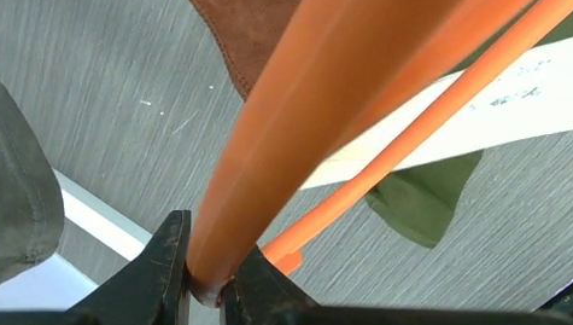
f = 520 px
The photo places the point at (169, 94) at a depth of 43 cm.
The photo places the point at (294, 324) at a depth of 3 cm.
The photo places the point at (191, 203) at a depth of 47 cm.
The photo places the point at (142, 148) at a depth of 46 cm.
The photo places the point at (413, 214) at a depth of 35 cm.
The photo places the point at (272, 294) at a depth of 9 cm.
